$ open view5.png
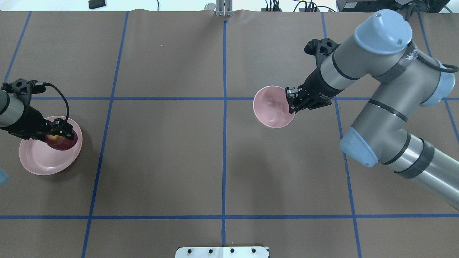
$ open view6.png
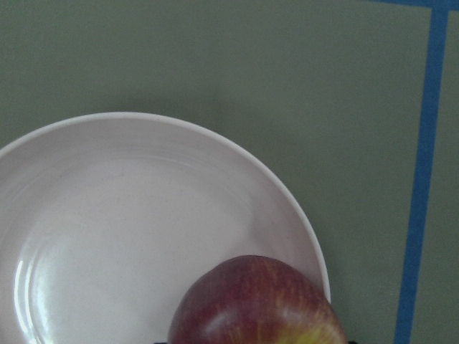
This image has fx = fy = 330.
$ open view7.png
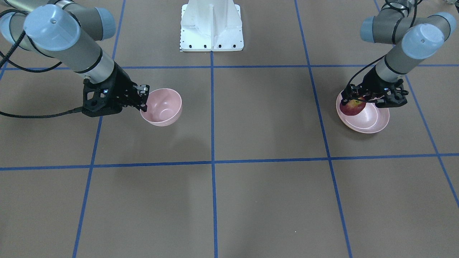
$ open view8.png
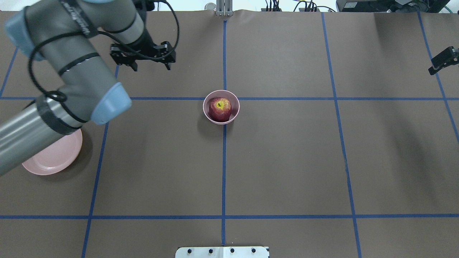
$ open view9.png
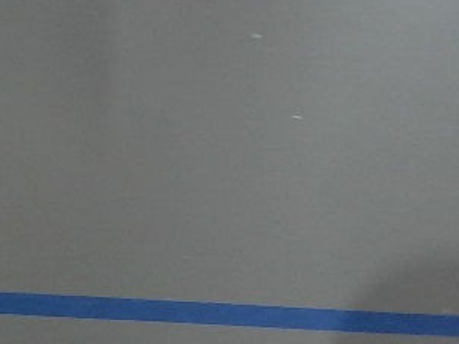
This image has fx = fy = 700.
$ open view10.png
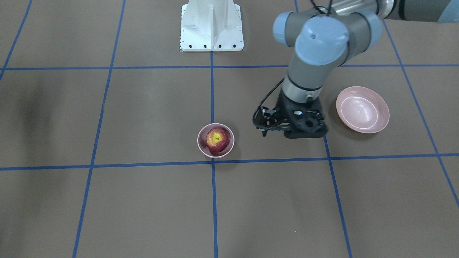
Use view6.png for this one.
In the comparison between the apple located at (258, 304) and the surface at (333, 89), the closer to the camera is the apple located at (258, 304).
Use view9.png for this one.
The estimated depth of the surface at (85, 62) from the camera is 30.7 cm.
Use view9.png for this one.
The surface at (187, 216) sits 31.3 cm from the camera.
